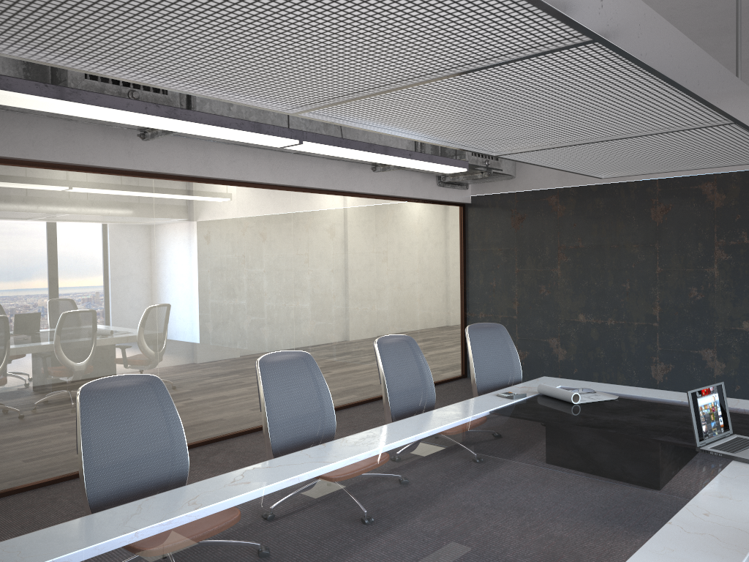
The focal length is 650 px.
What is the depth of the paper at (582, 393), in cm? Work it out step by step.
Opposite edges: (537, 389), (617, 398)
True size ≈ 53.3 cm
Apparent size = √((617 - 537)² + (398 - 389)²) = 81 px
Distance = focal length · true size / apparent size = 650 · 53.3 / 81 = 427.7 cm
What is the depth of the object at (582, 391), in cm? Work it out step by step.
Opposite edges: (572, 389), (596, 392)
True size ≈ 15.8 cm
Apparent size = √((596 - 572)² + (392 - 389)²) = 24 px
Distance = focal length · true size / apparent size = 650 · 15.8 / 24 = 427.9 cm
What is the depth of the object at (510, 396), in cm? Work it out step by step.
Opposite edges: (497, 393), (526, 397)
True size ≈ 19.7 cm
Apparent size = √((526 - 497)² + (397 - 393)²) = 29 px
Distance = focal length · true size / apparent size = 650 · 19.7 / 29 = 441.6 cm
